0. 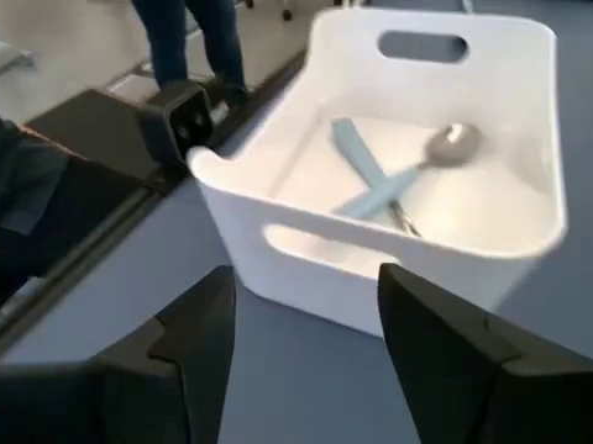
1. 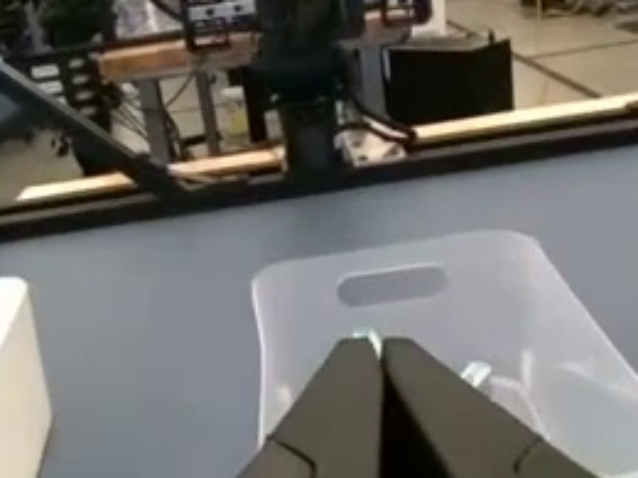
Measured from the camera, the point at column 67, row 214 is 764 mm away.
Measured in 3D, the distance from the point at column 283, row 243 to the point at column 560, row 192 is 234 mm.
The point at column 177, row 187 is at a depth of 759 mm.
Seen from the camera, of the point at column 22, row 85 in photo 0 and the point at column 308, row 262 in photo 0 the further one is the point at column 22, row 85 in photo 0.
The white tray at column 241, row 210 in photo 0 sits 155 mm from the camera.
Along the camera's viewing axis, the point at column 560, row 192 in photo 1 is 673 mm out.
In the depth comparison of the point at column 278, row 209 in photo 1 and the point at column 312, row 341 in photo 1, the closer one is the point at column 312, row 341 in photo 1.
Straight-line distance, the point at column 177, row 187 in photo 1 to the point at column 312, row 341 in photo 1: 385 mm.
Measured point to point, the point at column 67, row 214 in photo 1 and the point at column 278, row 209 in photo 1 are 206 mm apart.
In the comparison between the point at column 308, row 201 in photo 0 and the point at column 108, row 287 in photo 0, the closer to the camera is the point at column 108, row 287 in photo 0.
